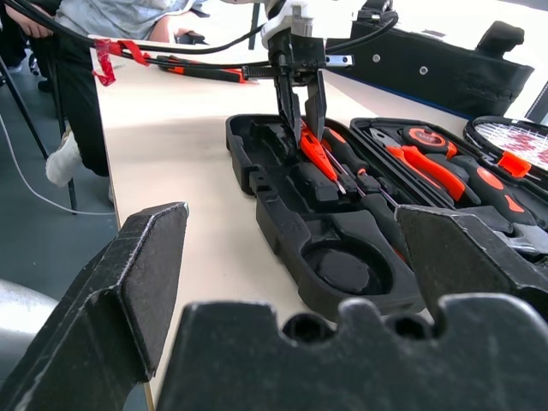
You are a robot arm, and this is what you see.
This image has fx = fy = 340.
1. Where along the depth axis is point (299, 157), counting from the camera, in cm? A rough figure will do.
32 centimeters
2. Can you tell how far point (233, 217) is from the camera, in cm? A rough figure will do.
26 centimeters
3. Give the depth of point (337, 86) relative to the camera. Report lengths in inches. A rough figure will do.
22 inches
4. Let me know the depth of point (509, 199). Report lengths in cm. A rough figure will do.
28 centimeters
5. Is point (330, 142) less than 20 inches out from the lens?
Yep
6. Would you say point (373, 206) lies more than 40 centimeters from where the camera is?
Nope
